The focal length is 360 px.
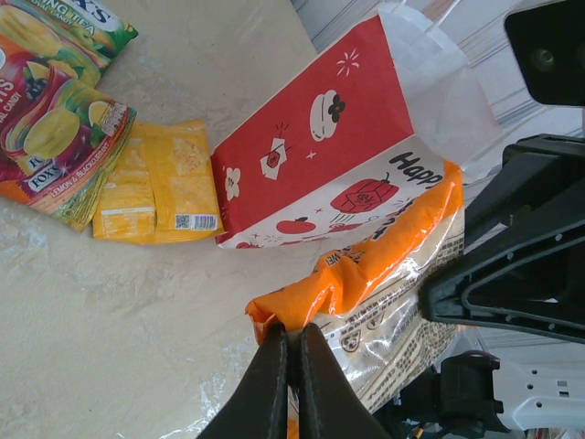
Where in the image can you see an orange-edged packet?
(384, 251)

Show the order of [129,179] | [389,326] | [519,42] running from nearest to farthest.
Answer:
[389,326], [519,42], [129,179]

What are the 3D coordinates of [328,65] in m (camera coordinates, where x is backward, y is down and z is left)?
(-0.292, -0.125, -0.033)

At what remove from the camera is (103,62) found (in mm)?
374

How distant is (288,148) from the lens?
12.80 inches

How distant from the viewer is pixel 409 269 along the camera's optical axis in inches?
4.38

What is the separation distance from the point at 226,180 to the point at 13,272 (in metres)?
0.210

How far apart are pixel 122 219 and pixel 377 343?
295 millimetres

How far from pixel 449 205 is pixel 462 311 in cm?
4.2

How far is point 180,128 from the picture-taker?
0.409m

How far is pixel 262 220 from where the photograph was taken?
35.5 centimetres

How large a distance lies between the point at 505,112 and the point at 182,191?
21.64 inches

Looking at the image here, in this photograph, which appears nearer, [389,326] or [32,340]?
[389,326]

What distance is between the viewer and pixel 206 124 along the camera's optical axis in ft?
1.519

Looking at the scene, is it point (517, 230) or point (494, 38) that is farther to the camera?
point (494, 38)

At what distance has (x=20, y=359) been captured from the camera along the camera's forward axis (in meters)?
0.268

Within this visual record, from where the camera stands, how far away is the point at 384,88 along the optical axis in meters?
0.250

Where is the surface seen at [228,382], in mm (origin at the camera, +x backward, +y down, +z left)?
(-367, 171, 62)
